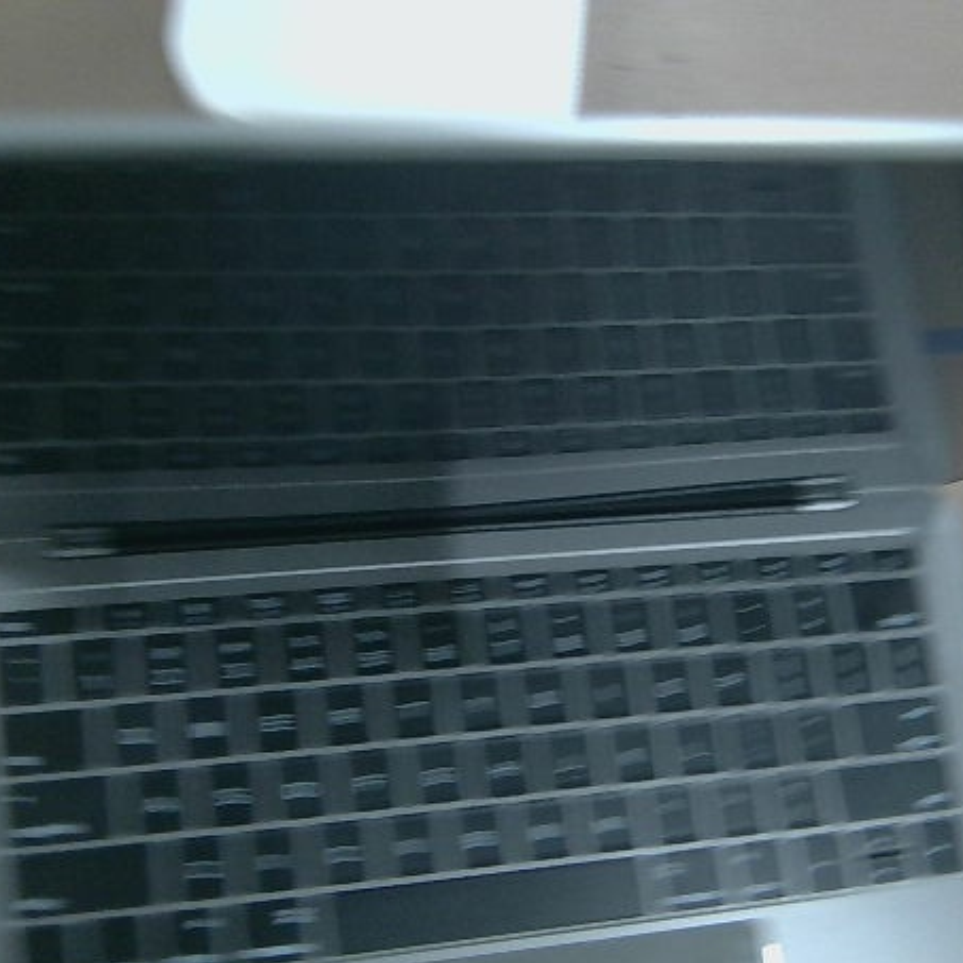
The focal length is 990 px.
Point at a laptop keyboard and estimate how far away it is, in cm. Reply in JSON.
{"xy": [336, 770], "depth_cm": 28.1}
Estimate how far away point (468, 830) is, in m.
0.28
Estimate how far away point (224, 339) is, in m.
0.18
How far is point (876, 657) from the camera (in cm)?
30.3
